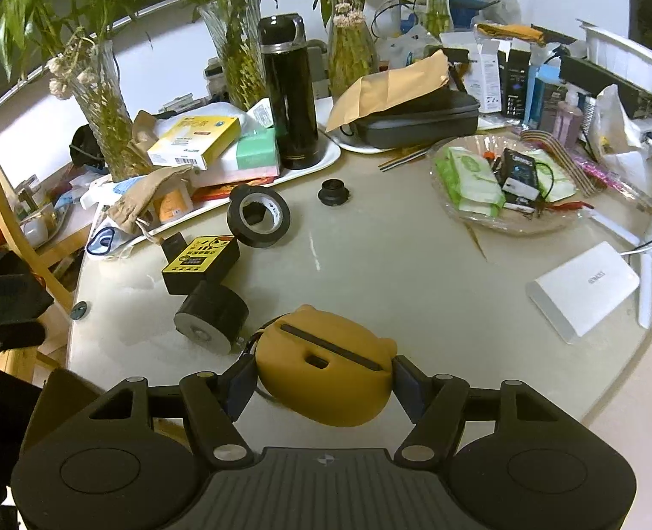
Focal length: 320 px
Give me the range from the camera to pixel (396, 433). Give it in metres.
0.218 metres

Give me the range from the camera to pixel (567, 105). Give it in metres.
0.407 metres

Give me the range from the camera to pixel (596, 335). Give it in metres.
0.237 metres

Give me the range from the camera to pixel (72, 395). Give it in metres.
0.200 metres

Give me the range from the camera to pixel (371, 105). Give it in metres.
0.417 metres

